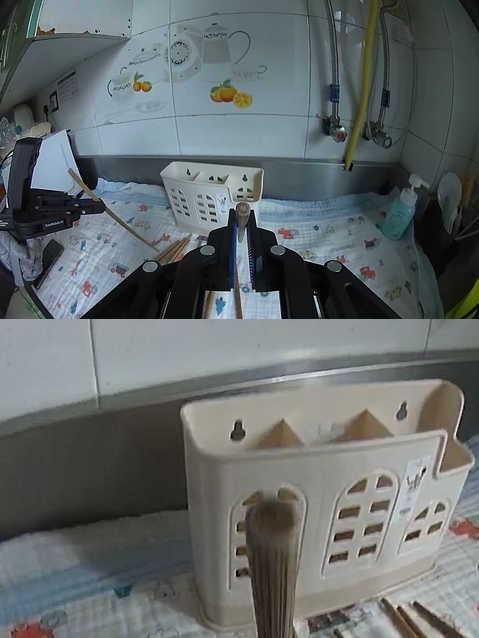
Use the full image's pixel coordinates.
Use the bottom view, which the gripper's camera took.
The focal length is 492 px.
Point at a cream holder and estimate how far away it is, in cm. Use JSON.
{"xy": [328, 495], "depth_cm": 27.7}
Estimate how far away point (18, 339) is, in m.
0.289
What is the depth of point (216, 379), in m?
0.381
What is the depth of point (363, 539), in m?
0.315
